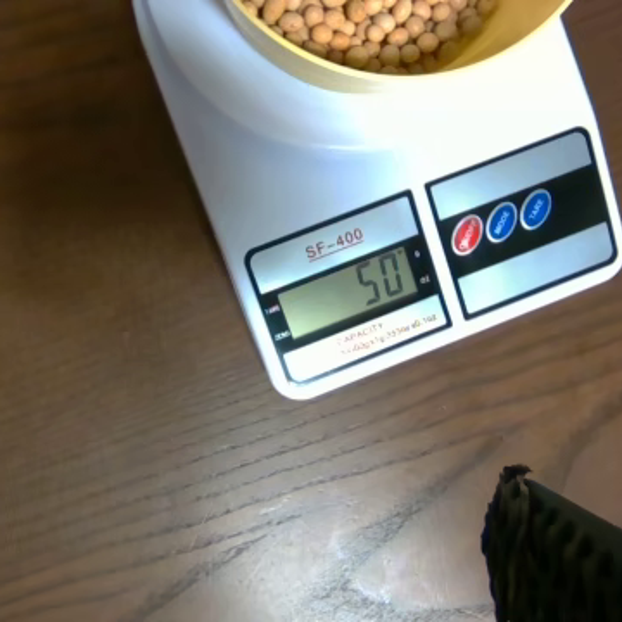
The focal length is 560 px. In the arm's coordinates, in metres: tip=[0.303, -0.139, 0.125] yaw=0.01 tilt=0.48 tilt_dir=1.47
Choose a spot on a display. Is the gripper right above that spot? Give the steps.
Display: pixel (370, 284)
Where the gripper would land: (208, 401)
Error right in the image ≈ 0.059 m
Error up in the image ≈ 0.047 m
Image right, in the arm's axes = (cos(yaw), sin(yaw)) = (cos(0.01), sin(0.01)) = (1.000, 0.010)
Image up, in the arm's axes = (-sin(yaw), cos(yaw)) = (-0.010, 1.000)
Move = error right × image right + error up × image up = 0.059 × (1.000, 0.010) + 0.047 × (-0.010, 1.000) = (0.059, 0.048) m
Goal = tip + move = (0.303, -0.139) + (0.059, 0.048) = (0.362, -0.091) m
Length of the move = √(0.059² + 0.048²) = 0.076 m
Lined up (within 0.02 m)? 0.076 ≥ 0.02, so no
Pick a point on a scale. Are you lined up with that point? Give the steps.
Scale: pixel (412, 208)
Where the gripper would land: (208, 401)
Error right in the image ≈ 0.074 m
Error up in the image ≈ 0.076 m
Image right, in the arm's axes = (cos(yaw), sin(yaw)) = (cos(0.01), sin(0.01)) = (1.000, 0.010)
Image up, in the arm's axes = (-sin(yaw), cos(yaw)) = (-0.010, 1.000)
Move = error right × image right + error up × image up = 0.074 × (1.000, 0.010) + 0.076 × (-0.010, 1.000) = (0.073, 0.077) m
Goal = tip + move = (0.303, -0.139) + (0.073, 0.077) = (0.376, -0.062) m
Length of the move = √(0.073² + 0.077²) = 0.106 m
Lined up (within 0.02 m)? 0.106 ≥ 0.02, so no
